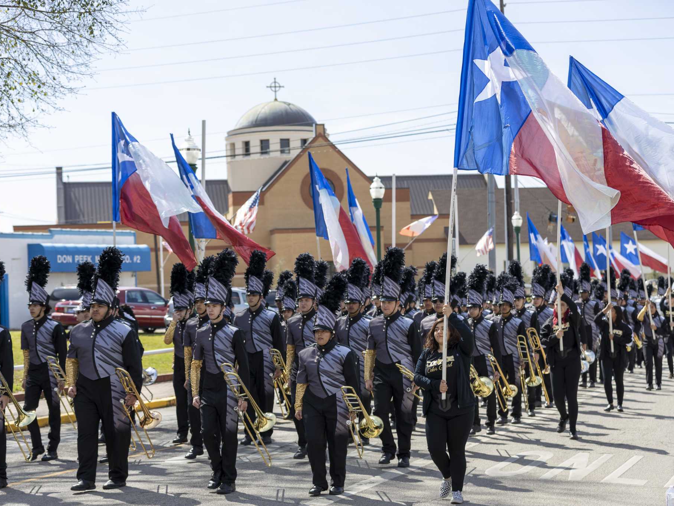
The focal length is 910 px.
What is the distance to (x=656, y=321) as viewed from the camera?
18908 millimetres

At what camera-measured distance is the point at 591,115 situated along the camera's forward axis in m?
8.87

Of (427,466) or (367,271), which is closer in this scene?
(427,466)

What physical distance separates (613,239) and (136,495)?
66.3m

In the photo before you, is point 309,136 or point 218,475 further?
point 309,136

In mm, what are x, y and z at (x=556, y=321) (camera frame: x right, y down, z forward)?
(3025, 939, 12515)

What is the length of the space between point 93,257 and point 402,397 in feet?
108

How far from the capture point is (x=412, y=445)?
39.0ft

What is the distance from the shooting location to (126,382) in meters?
9.23

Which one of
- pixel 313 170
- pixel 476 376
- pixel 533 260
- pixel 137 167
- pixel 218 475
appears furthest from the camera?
pixel 533 260

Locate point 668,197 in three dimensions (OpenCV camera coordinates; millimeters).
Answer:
(3266, -547, 8946)

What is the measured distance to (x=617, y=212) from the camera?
8857 mm

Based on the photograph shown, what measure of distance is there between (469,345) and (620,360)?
23.4 ft

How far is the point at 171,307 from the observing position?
2887cm

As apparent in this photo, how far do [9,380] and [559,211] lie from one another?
677 cm

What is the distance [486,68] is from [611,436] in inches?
227

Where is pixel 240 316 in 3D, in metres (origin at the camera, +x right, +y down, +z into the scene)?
(-1.36, 0.90, 12.77)

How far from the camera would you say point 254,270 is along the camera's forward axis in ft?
42.1

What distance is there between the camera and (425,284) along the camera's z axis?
43.9 ft

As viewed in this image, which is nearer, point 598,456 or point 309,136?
point 598,456

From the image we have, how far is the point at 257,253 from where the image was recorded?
13.0 metres

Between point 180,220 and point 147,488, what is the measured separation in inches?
2001

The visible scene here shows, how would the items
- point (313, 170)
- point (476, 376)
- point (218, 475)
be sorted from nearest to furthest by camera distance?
point (218, 475) < point (476, 376) < point (313, 170)
